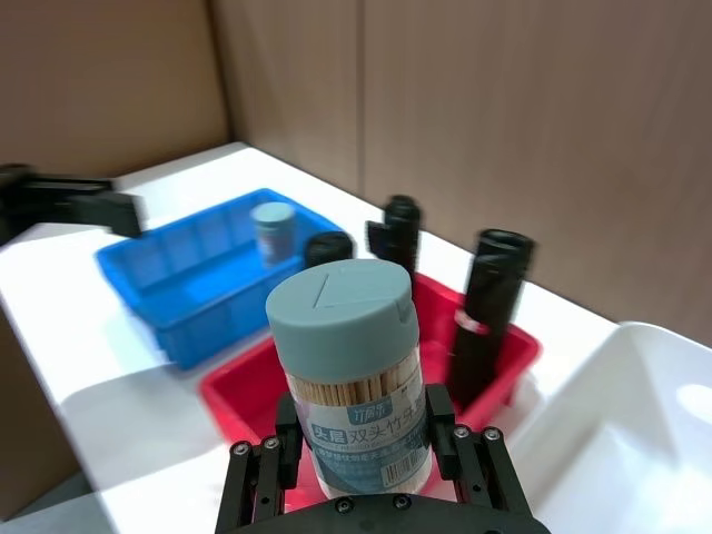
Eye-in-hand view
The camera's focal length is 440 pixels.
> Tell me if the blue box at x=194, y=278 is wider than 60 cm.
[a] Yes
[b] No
b
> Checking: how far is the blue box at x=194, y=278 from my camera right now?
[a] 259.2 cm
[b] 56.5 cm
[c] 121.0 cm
b
